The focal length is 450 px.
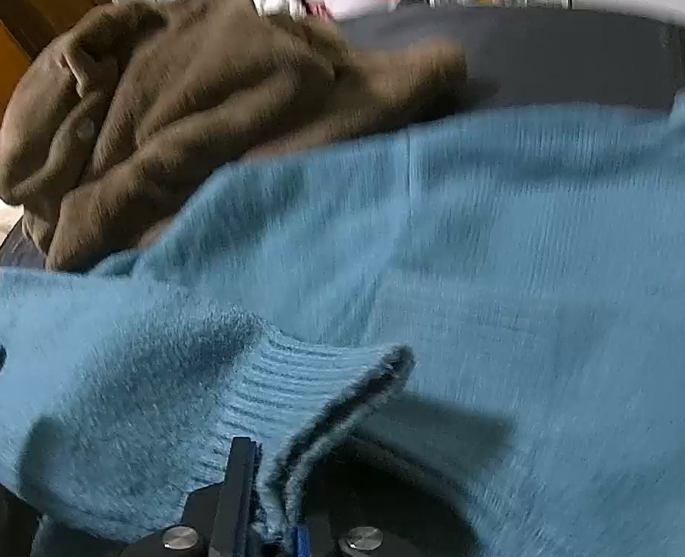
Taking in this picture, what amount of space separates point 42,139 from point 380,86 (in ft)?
0.754

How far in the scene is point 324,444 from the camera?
0.099 meters

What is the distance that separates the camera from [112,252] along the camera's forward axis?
229 mm

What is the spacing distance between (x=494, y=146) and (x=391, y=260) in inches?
2.61

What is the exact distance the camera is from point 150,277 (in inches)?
7.40

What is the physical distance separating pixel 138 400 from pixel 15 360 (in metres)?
0.081

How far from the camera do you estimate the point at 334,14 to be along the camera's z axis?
3.159 feet

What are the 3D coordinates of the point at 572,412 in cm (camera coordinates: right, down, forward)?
(6.5, 3.4, 11.1)

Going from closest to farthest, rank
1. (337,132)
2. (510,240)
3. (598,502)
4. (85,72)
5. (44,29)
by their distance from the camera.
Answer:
(598,502) < (510,240) < (337,132) < (85,72) < (44,29)

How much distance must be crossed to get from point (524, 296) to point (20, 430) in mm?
171

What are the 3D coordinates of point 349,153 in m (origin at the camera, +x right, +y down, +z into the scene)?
(0.004, -0.058, 0.205)

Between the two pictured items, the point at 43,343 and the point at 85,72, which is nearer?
the point at 43,343

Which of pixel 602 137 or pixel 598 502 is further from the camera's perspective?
pixel 602 137

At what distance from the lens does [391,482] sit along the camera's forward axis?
11.6cm

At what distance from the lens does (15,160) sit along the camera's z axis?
0.257m

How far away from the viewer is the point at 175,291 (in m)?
0.154

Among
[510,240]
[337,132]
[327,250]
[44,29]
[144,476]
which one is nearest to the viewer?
[144,476]

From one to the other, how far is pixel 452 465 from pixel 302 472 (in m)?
0.042

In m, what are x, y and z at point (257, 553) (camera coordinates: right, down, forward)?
(-0.016, 0.057, 0.080)

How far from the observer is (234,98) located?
22.7cm

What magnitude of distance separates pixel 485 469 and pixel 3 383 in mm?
184

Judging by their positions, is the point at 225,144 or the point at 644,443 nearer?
the point at 644,443

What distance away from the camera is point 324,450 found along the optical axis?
9.9 cm
